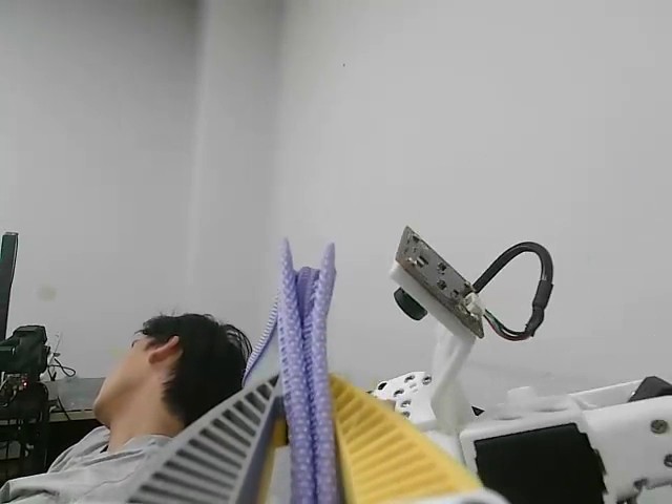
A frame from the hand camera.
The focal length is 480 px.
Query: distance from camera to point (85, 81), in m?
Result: The camera is 1.813 meters from point (85, 81).
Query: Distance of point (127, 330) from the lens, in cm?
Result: Depth: 187.4 centimeters.
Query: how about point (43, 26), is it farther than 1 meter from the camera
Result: Yes.
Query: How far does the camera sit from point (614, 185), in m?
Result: 0.697 meters or so.
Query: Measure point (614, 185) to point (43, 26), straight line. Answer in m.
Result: About 1.945 meters, straight-line.
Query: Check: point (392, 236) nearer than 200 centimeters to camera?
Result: Yes.
